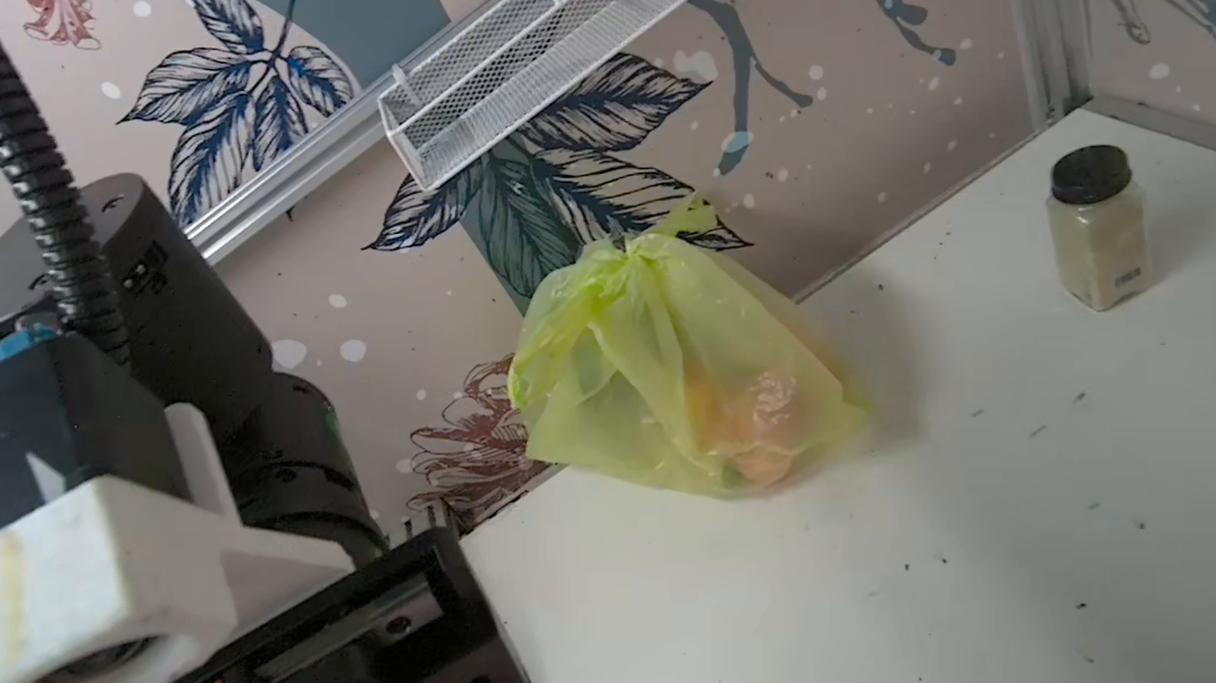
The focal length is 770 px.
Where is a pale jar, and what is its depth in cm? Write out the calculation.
Location: (1093, 235)
Edge pixels: (1089, 146), (1108, 309)
Size in the image = √((1108 − 1089)² + (309 − 146)²) = 164 px
Real size ≈ 11.3 cm
Depth = focal length × real size / size in the image = 770 × 11.3 / 164 = 53.1 cm
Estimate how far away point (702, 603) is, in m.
0.58
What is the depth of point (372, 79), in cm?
62.5
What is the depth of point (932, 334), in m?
0.62
